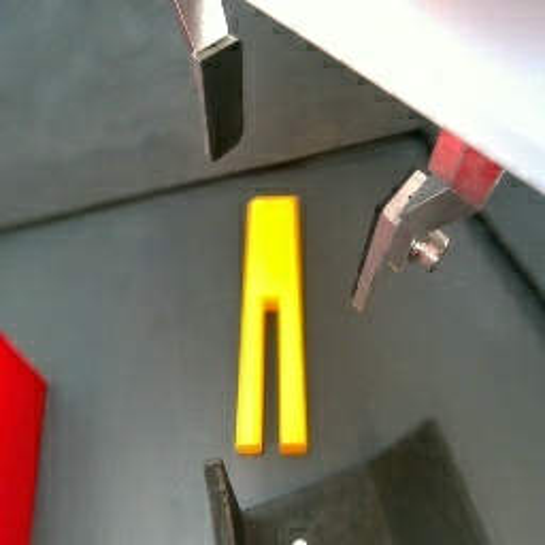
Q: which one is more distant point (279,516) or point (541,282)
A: My answer is point (541,282).
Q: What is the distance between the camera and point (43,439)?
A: I'd say 201 mm.
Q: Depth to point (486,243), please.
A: Around 261 mm.
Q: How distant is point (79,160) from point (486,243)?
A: Estimated: 340 mm.
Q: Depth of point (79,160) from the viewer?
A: Somewhere near 285 mm.
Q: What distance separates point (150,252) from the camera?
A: 271 mm or so.
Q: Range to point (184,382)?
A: Estimated at 215 mm.
